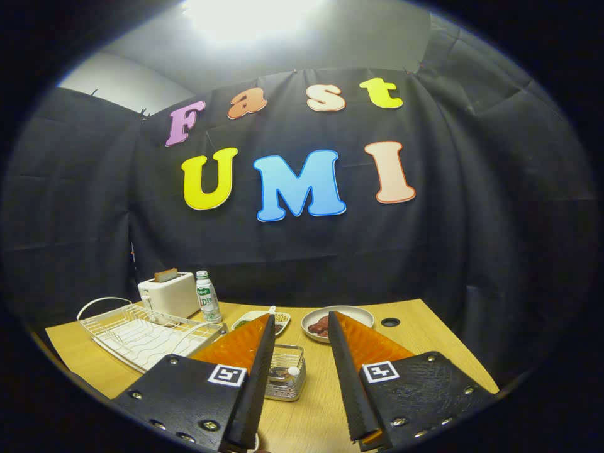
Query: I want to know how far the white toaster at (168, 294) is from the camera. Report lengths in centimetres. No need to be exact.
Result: Around 49 cm
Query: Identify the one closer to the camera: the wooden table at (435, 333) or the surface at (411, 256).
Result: The wooden table at (435, 333)
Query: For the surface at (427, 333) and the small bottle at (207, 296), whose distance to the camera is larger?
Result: The small bottle at (207, 296)
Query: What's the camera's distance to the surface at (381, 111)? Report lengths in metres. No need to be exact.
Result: Around 0.75 m
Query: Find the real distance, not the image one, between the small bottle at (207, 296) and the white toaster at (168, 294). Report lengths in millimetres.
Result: Around 125 mm
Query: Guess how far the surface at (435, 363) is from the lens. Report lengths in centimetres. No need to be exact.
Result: Around 5 cm
